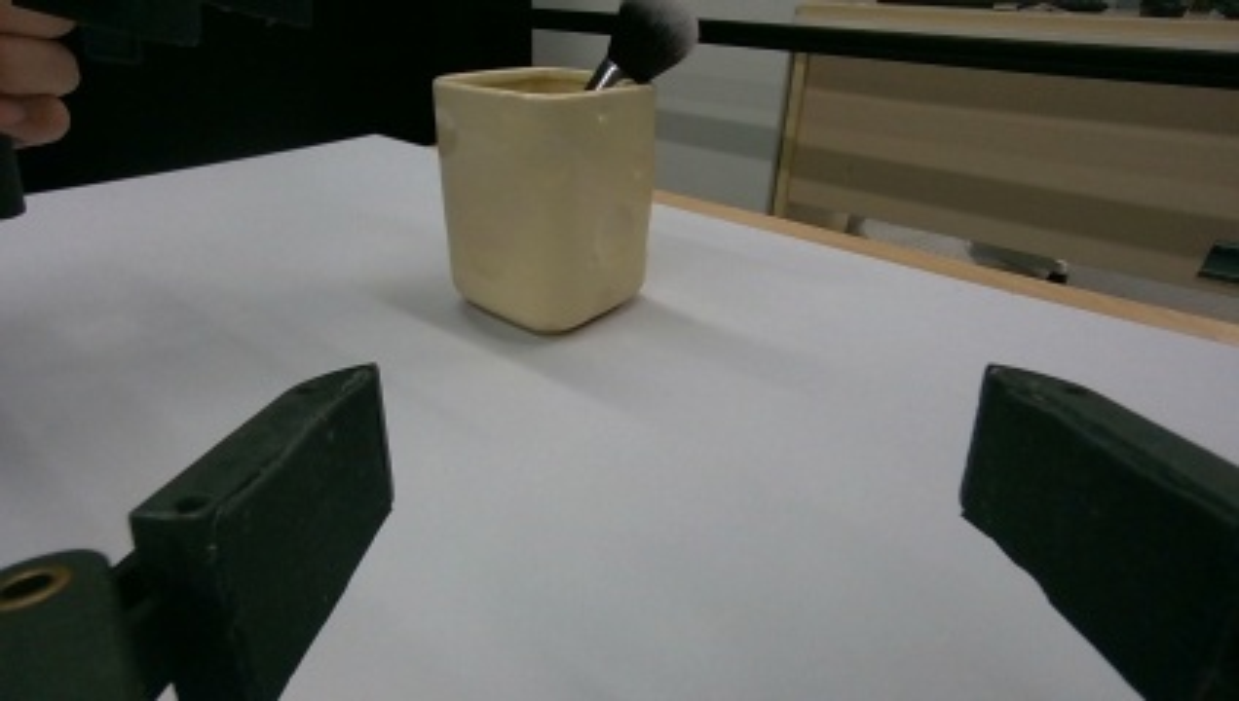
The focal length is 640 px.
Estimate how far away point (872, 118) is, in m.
1.349
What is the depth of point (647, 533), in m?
0.198
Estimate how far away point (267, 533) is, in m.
0.066
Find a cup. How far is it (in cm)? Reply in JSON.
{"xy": [542, 200], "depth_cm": 26.3}
